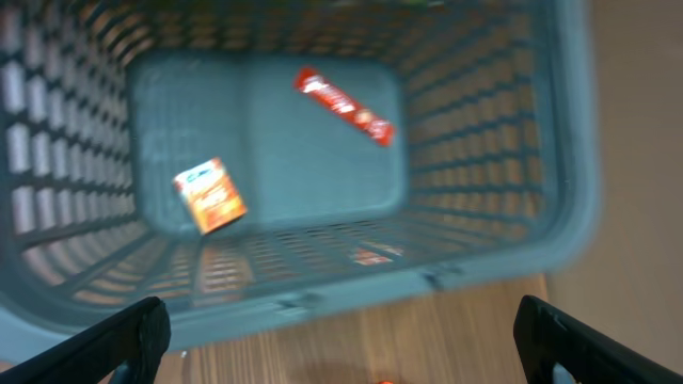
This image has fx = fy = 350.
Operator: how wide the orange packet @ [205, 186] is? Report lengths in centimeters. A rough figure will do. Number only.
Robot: 5
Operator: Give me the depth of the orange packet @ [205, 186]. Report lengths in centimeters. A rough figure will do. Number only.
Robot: 39
